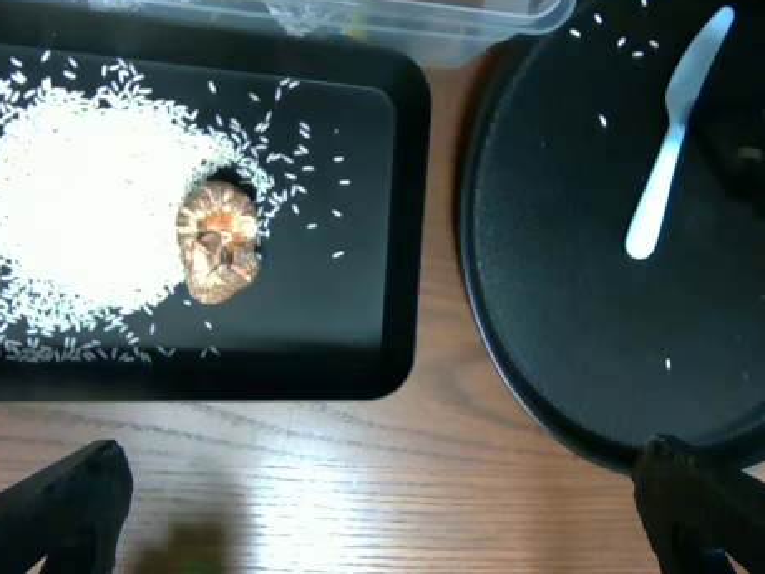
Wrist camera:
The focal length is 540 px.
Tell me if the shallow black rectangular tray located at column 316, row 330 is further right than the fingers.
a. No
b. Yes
a
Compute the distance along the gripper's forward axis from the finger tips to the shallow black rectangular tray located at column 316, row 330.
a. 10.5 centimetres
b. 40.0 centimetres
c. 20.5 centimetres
c
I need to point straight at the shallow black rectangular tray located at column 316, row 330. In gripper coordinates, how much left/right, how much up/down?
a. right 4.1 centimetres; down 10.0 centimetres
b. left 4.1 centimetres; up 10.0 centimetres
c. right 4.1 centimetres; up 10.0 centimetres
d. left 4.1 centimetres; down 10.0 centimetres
d
